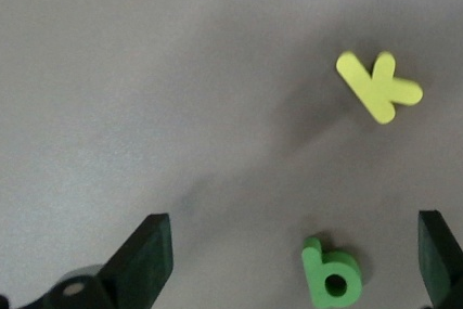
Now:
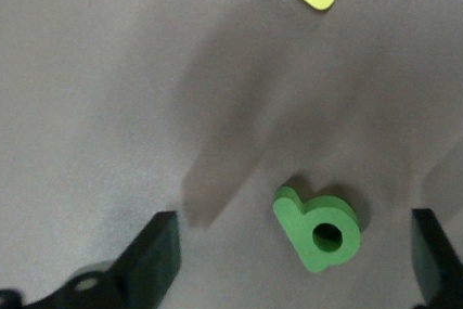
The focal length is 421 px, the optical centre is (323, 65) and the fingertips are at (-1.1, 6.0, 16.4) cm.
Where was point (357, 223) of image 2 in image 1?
[361, 280]
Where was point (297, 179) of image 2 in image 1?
[324, 234]
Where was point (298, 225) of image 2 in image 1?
[316, 271]
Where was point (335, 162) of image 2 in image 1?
[355, 227]
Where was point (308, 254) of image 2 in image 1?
[317, 294]
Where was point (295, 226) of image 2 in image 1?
[313, 270]
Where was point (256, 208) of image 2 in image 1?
[286, 247]
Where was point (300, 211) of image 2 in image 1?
[321, 261]
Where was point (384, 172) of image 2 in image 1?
[390, 241]
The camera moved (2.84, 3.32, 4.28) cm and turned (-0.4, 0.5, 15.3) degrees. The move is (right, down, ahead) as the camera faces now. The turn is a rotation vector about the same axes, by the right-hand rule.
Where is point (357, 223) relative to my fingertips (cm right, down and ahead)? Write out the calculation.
In image 1: (361, 280)
Lens distortion: small
Corrected for the turn = (361, 280) rotated by (0.4, -0.5, -15.3) degrees = (412, 259)
Parallax in x = 412 - 357 = 55 px
Pixels from centre = 412 - 323 = 89 px
Depth = (focal length × move right - pixels from centre × move ahead) / parallax = (421 × 2.84 - 89 × 4.28) / 55 = (1195.64 - 380.92) / 55 = 814.72 / 55 = 14.8 cm
Right of the camera = (x - centre x) × depth / focal length = (357 - 323) × 14.8 / 421 = 1.2 cm
Down from the camera = (y - centre y) × depth / focal length = (223 - 65) × 14.8 / 421 = 5.6 cm
Offset = (right, down, depth) - fingertips = (1.2, 5.6, 14.8) - (-1.1, 6.0, 16.4) = (2.3, -0.4, -1.6) cm
Would the fingertips close on that exact spot? maybe
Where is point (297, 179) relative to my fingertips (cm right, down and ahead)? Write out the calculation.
In image 1: (324, 234)
Lens distortion: small
Corrected for the turn = (324, 234) rotated by (0.4, -0.5, -15.3) degrees = (364, 225)
Parallax in x = 364 - 297 = 67 px
Pixels from centre = 364 - 323 = 41 px
Depth = (focal length × move right - pixels from centre × move ahead) / parallax = (421 × 2.84 - 41 × 4.28) / 67 = (1195.64 - 175.48) / 67 = 1020.16 / 67 = 15.2 cm
Right of the camera = (x - centre x) × depth / focal length = (297 - 323) × 15.2 / 421 = -0.9 cm
Down from the camera = (y - centre y) × depth / focal length = (179 - 65) × 15.2 / 421 = 4.1 cm
Offset = (right, down, depth) - fingertips = (-0.9, 4.1, 15.2) - (-1.1, 6.0, 16.4) = (0.2, -1.9, -1.2) cm
Would the fingertips close on that exact spot? no
